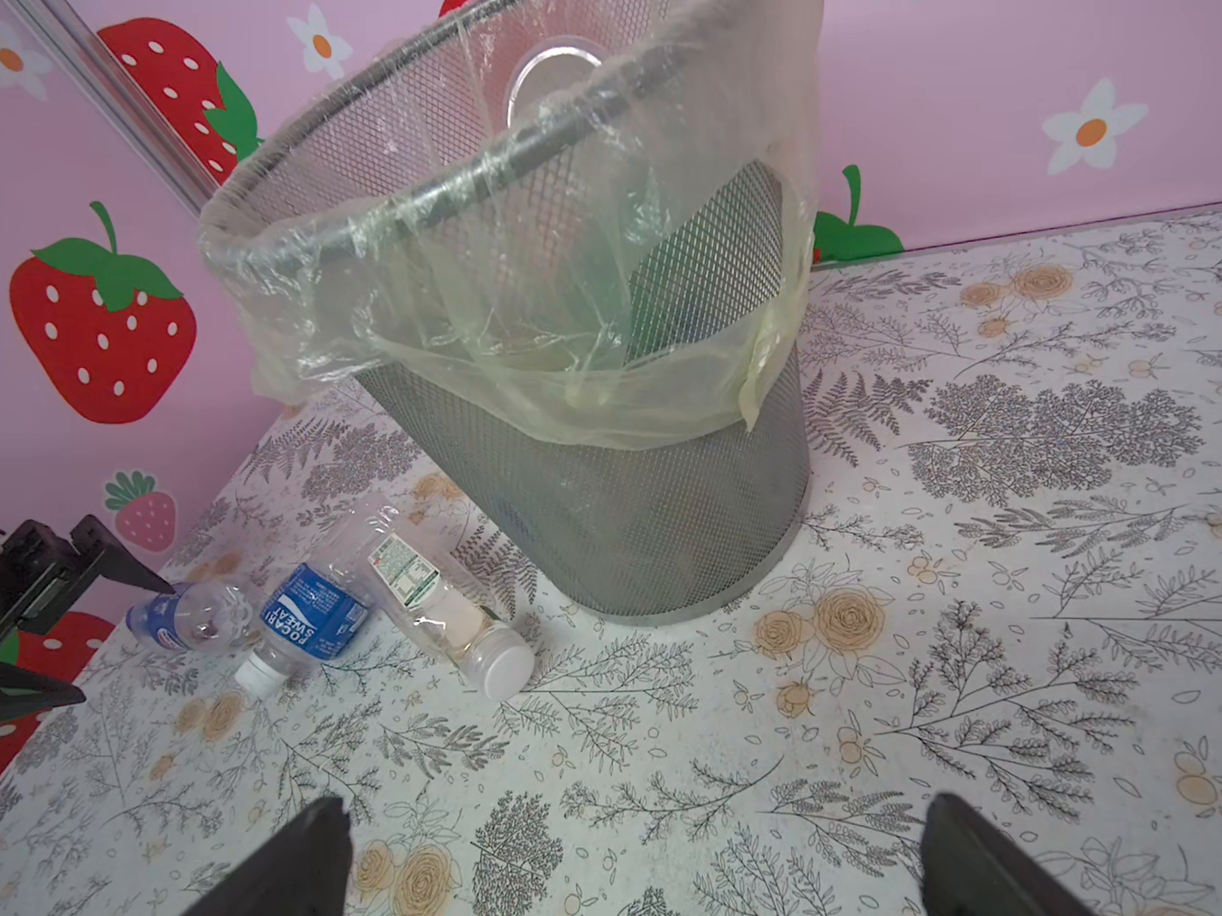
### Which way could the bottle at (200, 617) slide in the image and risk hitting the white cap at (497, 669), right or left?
Right

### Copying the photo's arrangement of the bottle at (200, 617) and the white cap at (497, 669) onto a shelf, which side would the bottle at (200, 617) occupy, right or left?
Left

